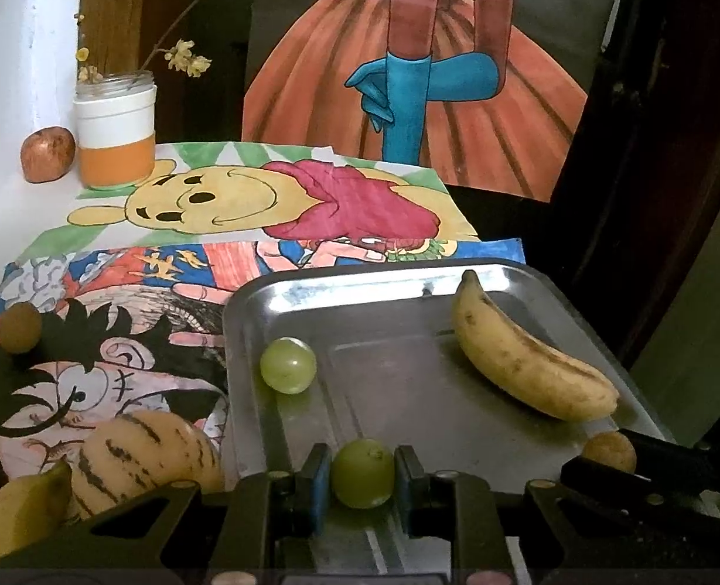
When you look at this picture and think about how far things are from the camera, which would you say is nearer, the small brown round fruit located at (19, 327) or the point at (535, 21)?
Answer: The small brown round fruit located at (19, 327).
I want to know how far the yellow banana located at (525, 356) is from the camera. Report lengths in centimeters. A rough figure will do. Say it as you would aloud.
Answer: Twenty centimetres.
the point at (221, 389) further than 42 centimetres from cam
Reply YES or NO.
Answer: NO.
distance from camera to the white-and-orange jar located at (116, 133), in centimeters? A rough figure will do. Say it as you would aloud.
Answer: Thirty-four centimetres.
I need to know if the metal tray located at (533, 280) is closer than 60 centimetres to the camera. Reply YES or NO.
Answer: YES.
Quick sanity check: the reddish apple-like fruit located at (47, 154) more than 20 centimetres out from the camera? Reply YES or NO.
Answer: YES.
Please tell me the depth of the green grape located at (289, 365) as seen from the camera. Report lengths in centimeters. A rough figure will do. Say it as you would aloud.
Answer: Nineteen centimetres.
